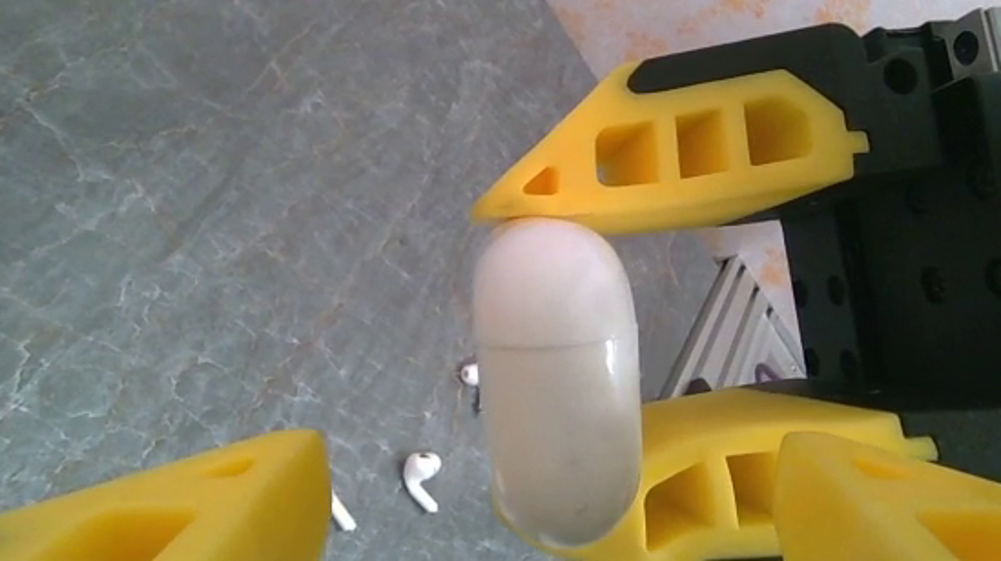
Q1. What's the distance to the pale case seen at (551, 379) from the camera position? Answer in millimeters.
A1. 89 millimeters

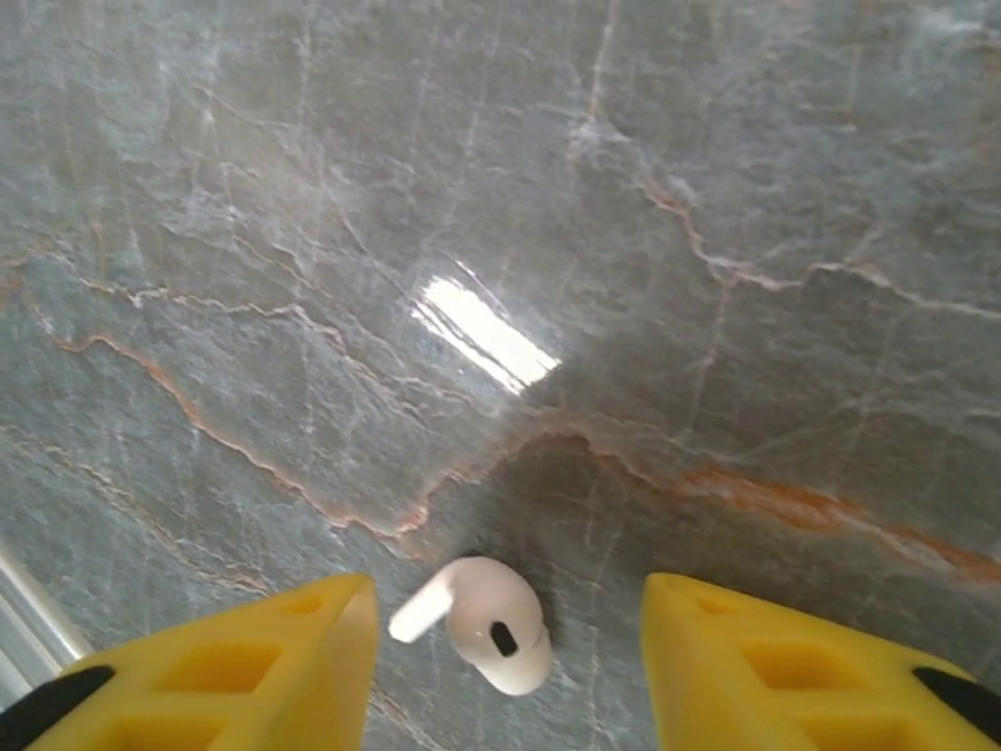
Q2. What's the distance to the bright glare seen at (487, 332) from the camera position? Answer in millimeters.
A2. 95 millimeters

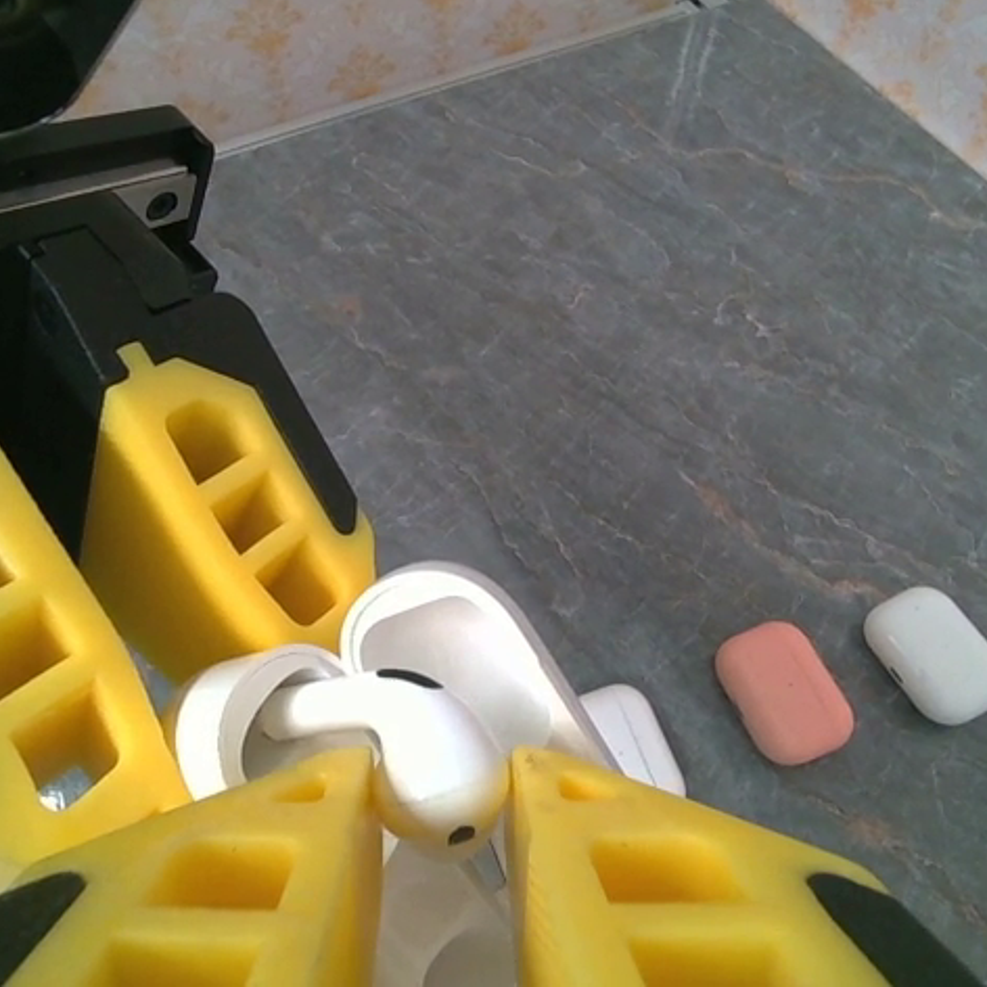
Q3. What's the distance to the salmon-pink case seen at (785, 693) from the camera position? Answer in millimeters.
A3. 354 millimeters

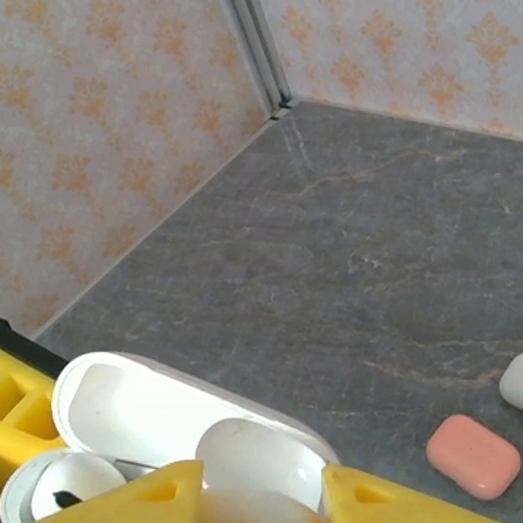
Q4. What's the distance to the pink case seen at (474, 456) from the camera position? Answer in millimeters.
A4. 391 millimeters

